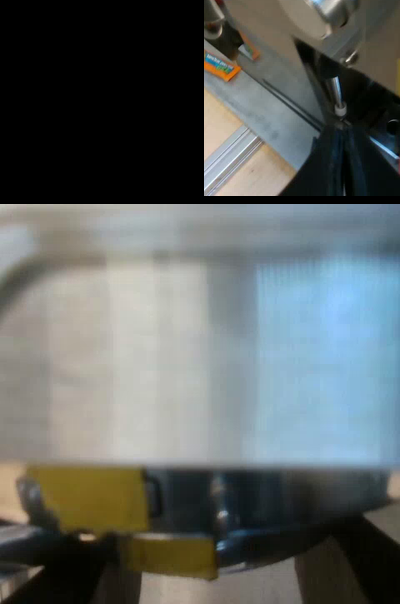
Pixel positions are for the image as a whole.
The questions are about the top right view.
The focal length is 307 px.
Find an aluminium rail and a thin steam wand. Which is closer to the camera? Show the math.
Aluminium rail: at (217, 163), depth ~ 38.7 cm
Thin steam wand: at (337, 94), depth ~ 31.0 cm
Depths: 31.0 < 38.7
Closer to the camera: thin steam wand
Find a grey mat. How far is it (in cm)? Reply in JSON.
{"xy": [268, 109], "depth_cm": 39.4}
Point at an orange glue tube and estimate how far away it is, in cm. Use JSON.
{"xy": [212, 61], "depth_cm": 43.0}
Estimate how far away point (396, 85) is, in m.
0.182
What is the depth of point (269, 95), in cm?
40.3
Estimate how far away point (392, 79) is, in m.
0.181
